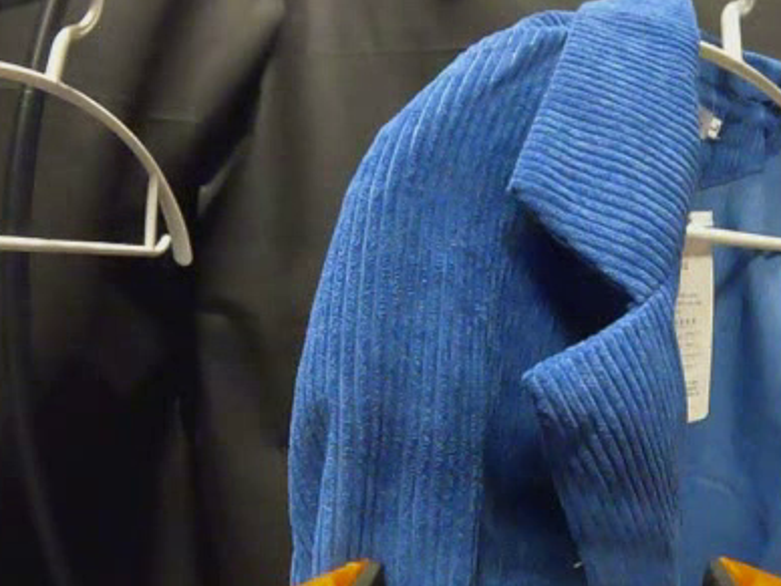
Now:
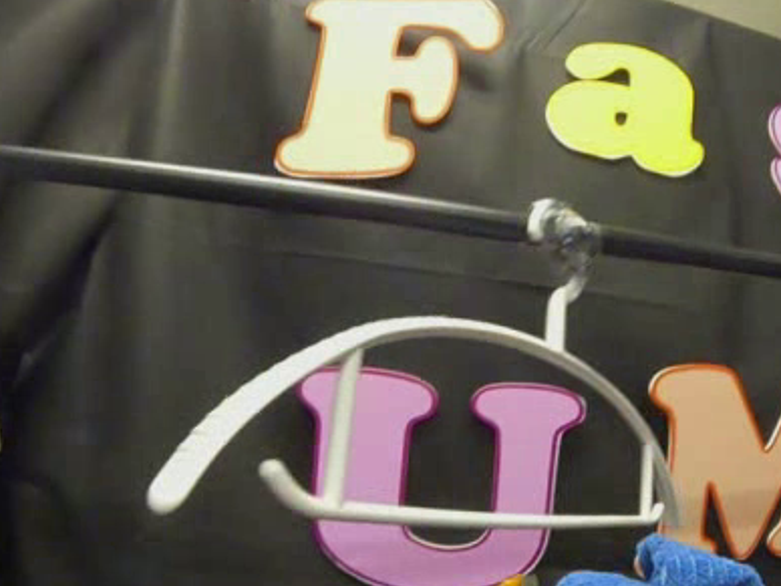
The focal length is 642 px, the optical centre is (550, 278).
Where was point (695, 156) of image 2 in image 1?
out of view
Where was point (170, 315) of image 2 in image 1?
[349, 127]
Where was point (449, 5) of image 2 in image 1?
out of view
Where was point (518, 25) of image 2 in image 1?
out of view
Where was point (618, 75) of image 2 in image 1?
out of view
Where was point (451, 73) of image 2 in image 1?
out of view
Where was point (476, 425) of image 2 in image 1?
hidden
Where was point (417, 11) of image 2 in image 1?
out of view
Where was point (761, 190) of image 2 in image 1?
out of view
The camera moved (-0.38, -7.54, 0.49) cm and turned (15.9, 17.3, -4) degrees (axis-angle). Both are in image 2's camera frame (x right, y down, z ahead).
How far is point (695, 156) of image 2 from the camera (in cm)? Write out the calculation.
Same point in image 1: out of view, so can't triangulate
Depth ≈ 84.9 cm
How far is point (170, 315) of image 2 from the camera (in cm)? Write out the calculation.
Same point in image 1: (349, 127)
Lens distortion: too large to triangulate
Depth ≈ 59.1 cm
